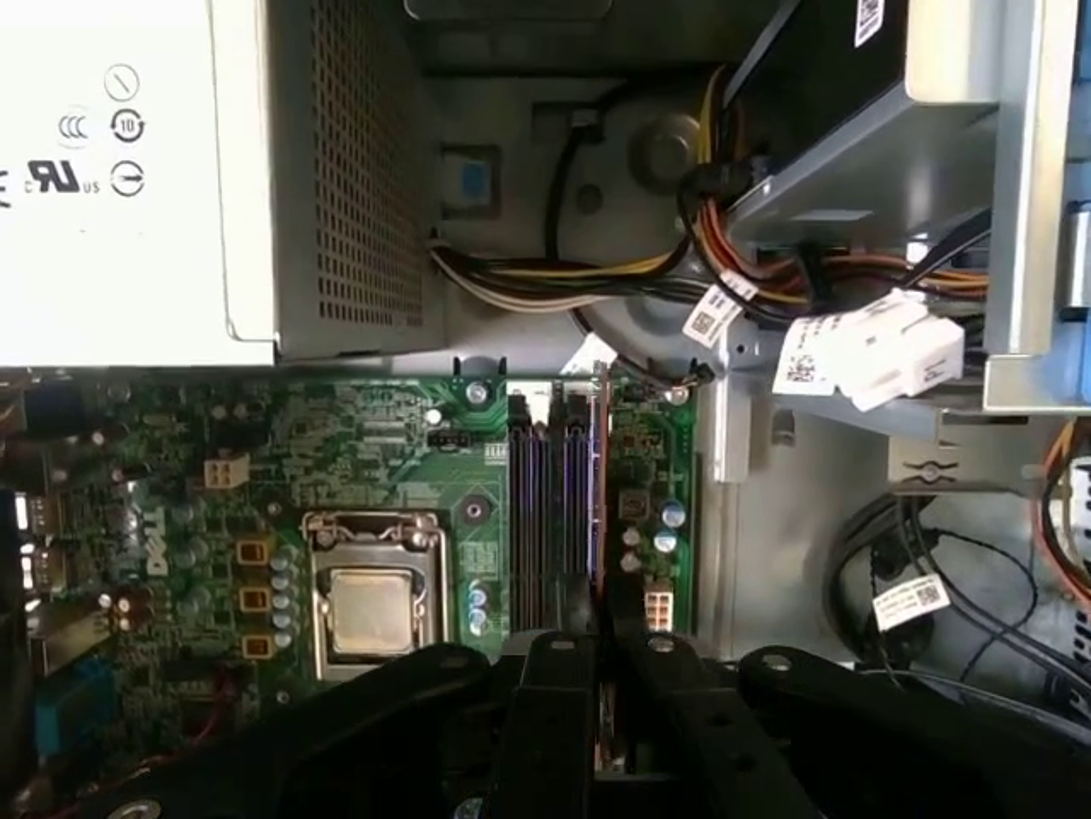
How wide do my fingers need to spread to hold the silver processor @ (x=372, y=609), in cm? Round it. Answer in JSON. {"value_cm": 3}
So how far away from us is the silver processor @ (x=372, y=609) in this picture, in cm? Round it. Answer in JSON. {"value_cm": 25}
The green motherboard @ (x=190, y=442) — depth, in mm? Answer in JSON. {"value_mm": 249}
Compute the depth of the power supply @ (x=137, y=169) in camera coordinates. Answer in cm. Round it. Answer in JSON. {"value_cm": 10}
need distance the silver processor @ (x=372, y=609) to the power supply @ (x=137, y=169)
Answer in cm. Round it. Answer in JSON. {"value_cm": 19}
